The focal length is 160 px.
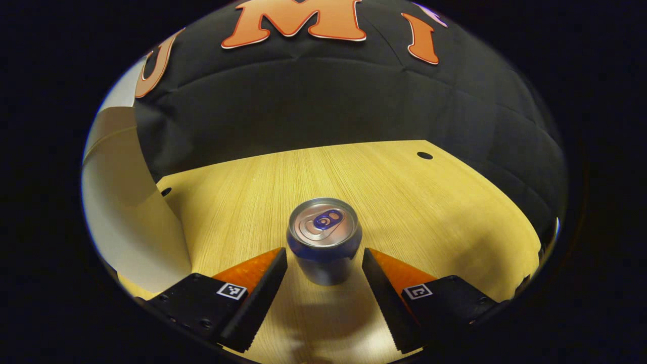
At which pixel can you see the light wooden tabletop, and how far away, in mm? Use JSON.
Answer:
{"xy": [405, 202], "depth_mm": 264}

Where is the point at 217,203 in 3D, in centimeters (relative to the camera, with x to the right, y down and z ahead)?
(-22.1, 4.6, 28.4)

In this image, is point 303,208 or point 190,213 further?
point 190,213

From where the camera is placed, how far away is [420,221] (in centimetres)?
22.4

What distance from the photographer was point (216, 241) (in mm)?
206

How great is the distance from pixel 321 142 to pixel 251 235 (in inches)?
14.84

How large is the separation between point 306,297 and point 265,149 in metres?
0.445

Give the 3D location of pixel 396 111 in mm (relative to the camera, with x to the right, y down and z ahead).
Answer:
(224, -251, 412)

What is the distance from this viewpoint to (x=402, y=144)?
1.563 feet

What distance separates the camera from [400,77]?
0.316 metres

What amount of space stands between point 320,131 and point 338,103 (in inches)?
4.30

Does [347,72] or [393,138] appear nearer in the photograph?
[347,72]

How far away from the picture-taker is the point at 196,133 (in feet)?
1.175

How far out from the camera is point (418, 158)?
0.396 m

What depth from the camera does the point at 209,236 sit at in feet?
0.700

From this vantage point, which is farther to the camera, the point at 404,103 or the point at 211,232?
the point at 404,103

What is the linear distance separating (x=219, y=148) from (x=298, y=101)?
0.288 meters

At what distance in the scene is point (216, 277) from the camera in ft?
0.245
